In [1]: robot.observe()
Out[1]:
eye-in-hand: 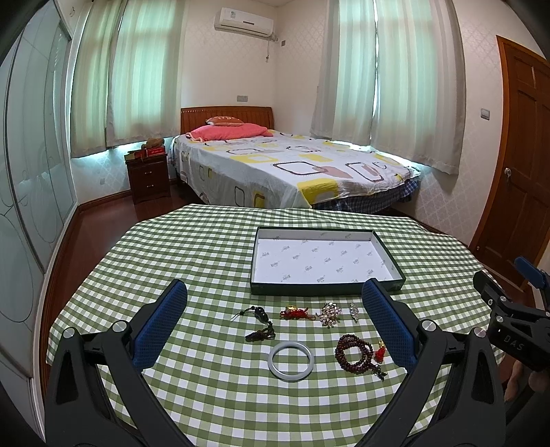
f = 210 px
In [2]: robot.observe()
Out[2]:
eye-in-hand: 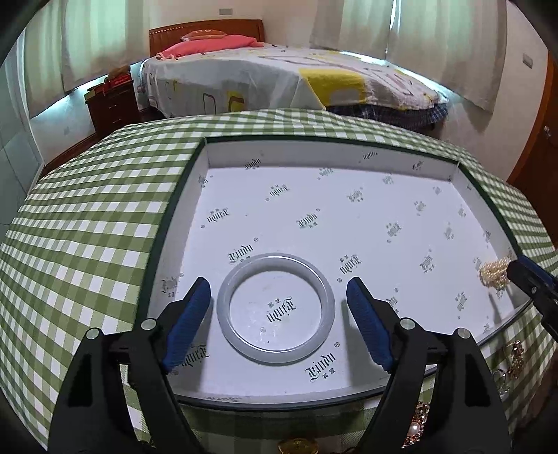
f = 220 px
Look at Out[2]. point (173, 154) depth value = 236 mm
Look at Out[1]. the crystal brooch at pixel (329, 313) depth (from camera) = 343 mm
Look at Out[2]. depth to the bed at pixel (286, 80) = 365 mm
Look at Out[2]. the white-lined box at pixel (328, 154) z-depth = 212 mm
